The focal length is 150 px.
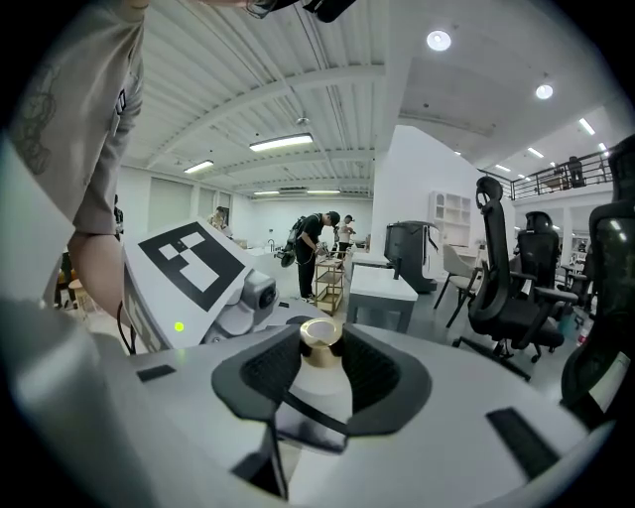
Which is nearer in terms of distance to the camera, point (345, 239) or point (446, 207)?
point (446, 207)

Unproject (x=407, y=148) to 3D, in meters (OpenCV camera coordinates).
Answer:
(1.903, -2.330, 2.663)

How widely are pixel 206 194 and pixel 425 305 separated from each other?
277.29 inches

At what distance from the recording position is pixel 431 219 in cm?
273.8

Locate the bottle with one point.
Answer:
[321,382]

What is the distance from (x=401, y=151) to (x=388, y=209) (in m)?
1.541

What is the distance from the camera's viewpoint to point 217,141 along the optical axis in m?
2.302

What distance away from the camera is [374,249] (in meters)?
2.639

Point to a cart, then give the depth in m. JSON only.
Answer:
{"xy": [328, 273], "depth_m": 2.370}

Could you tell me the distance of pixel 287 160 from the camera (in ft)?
10.378

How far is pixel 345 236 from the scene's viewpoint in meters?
3.974

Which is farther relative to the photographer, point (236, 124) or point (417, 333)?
point (236, 124)

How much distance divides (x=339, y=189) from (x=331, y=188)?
10.26 inches

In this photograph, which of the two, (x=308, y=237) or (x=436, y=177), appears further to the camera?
(x=436, y=177)

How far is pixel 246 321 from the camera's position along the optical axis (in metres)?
0.097

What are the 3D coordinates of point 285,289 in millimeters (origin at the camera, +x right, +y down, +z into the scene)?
(-701, 698, 2827)

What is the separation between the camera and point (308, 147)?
109.74 inches

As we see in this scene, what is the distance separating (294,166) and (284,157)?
55.9cm

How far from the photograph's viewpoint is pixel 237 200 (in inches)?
209.77
